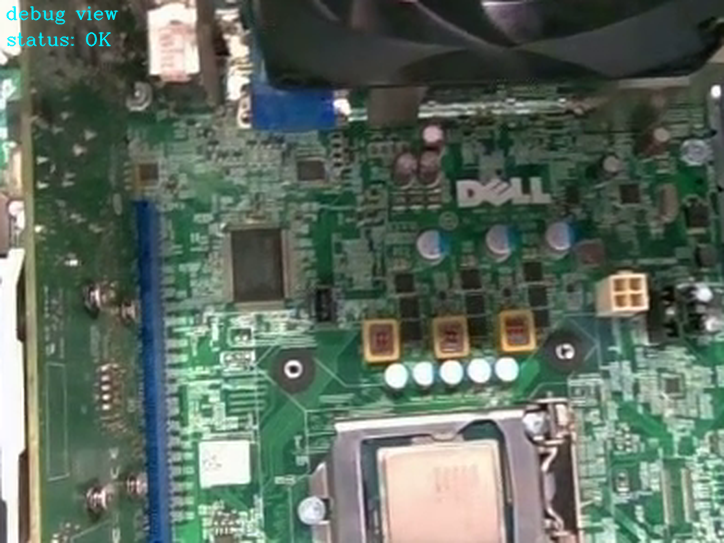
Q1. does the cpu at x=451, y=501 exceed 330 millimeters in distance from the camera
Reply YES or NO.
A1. NO

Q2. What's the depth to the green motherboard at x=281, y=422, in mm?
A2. ~191 millimeters

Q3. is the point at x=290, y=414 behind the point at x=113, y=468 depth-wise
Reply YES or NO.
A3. YES

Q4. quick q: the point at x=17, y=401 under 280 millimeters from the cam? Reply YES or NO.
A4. YES

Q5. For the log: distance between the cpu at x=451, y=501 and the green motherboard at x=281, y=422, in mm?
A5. ~49 millimeters

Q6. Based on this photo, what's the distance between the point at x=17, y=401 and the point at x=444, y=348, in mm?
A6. ~101 millimeters

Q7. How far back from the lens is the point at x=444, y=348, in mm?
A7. ~188 millimeters

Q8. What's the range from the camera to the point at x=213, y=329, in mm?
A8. ~196 millimeters

